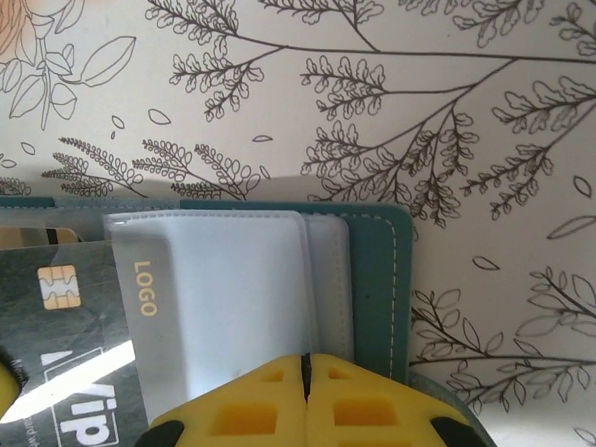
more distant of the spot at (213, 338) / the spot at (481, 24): The spot at (213, 338).
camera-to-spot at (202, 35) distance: 9.4 cm.
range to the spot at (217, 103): 9.6 cm.
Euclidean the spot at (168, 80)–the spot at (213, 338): 6.7 cm.
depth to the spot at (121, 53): 10.1 cm.
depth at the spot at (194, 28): 9.4 cm.
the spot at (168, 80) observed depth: 9.9 cm.
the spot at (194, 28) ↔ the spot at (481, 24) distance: 6.4 cm.
